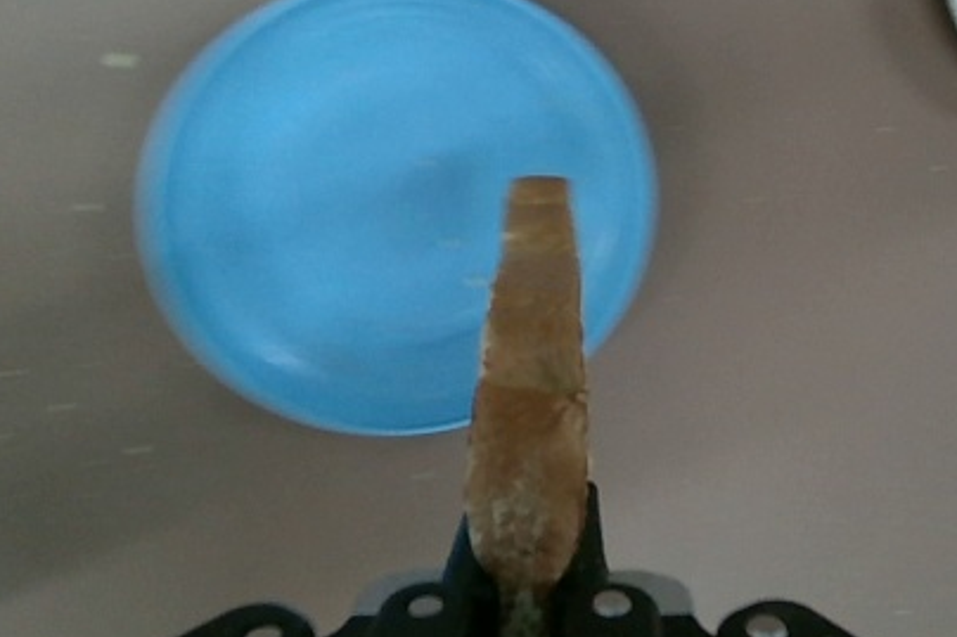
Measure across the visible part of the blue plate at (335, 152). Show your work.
True size ≈ 20.1 cm
Edge pixels: (174, 324), (611, 73)
Apparent size = √((611 − 174)² + (324 − 73)²) = 504 px
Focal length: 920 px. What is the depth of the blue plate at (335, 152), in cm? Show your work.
Distance = focal length × true size / apparent size = 920 × 20.1 / 504 = 36.7 cm
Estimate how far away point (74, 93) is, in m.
0.353
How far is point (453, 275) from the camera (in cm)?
40.4
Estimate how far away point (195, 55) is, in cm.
36.0
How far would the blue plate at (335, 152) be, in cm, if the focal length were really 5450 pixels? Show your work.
Distance = focal length × true size / apparent size = 5450 × 20.1 / 504 = 217.4 cm
